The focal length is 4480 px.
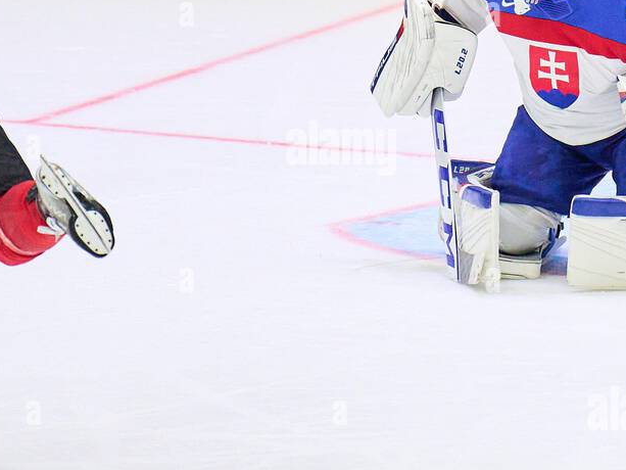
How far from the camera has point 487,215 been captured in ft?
34.4

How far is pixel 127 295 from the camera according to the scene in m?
10.6

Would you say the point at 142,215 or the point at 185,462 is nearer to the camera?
the point at 185,462

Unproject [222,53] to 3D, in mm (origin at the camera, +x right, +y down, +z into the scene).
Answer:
(-338, -673, 16638)

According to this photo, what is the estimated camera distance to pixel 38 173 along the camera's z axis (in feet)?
24.4

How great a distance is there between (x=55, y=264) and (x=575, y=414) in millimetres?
2725

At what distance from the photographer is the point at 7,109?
14980mm

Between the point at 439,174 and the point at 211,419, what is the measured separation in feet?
8.00

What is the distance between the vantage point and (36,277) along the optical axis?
11.0 metres

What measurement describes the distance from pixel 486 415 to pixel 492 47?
27.8ft

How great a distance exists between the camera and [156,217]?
12198 mm

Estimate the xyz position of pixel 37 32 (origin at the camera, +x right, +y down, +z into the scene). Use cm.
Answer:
(-107, -79, 1738)

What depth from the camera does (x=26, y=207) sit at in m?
7.62

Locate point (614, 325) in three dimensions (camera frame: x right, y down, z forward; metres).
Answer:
(0.67, 0.20, 10.00)

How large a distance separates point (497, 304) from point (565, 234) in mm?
1201

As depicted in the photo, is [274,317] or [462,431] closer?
[462,431]

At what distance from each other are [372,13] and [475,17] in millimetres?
6666

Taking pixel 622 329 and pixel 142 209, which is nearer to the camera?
pixel 622 329

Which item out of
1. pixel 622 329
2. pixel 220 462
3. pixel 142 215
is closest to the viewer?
pixel 220 462

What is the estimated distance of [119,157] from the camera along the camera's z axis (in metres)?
13.6

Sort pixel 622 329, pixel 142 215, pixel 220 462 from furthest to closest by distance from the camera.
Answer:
pixel 142 215
pixel 622 329
pixel 220 462

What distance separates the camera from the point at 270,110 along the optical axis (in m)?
14.9

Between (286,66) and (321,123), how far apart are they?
169 cm
